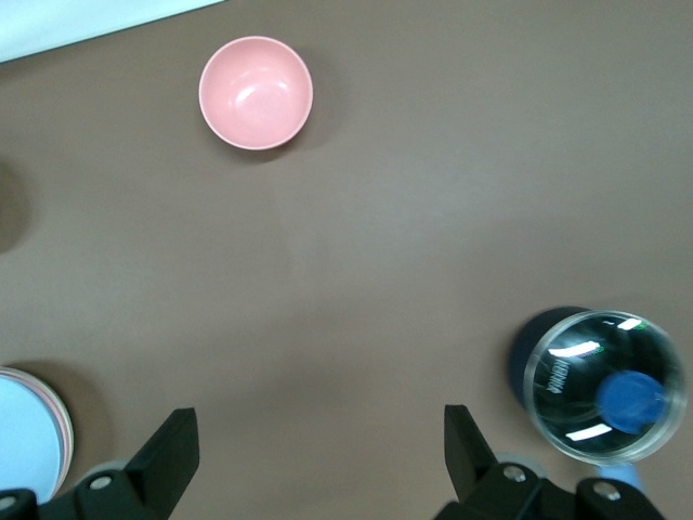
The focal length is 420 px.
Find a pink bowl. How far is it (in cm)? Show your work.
Pixel: (256, 91)
Edges: (198, 93), (312, 93)
Apparent size = 312 - 198 = 114 px
Actual size ≈ 14.2 cm
Distance = focal length · actual size / apparent size = 420 · 14.2 / 114 = 52.3 cm
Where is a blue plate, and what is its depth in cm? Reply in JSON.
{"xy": [28, 434], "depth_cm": 52.9}
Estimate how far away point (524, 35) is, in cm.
53.6
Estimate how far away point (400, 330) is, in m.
0.548
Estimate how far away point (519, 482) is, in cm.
10.0
